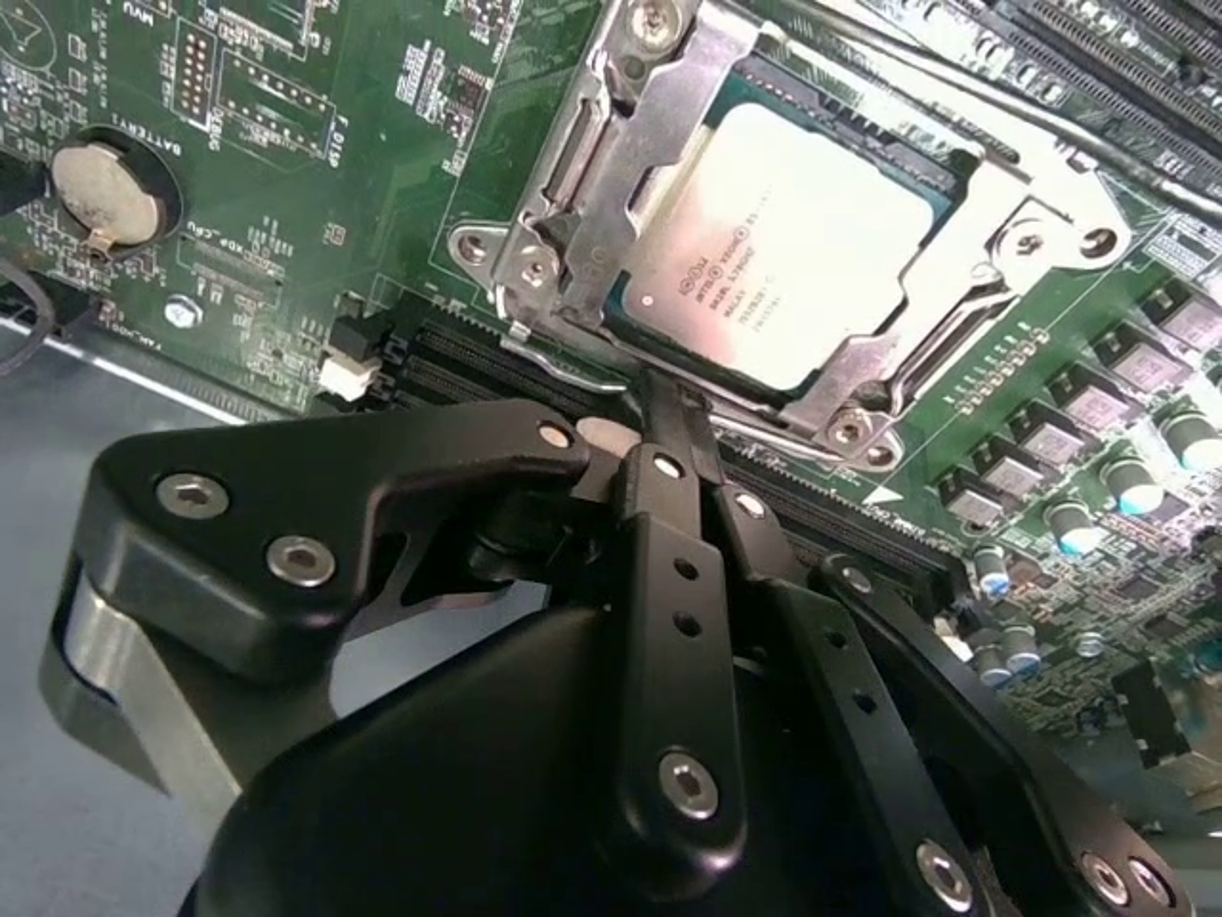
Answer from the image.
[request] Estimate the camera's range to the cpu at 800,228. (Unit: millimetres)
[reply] 126
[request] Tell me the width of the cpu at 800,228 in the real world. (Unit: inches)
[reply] 1.8
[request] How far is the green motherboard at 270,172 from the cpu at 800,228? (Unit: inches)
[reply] 3.9
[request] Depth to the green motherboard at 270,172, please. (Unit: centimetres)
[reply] 14.2
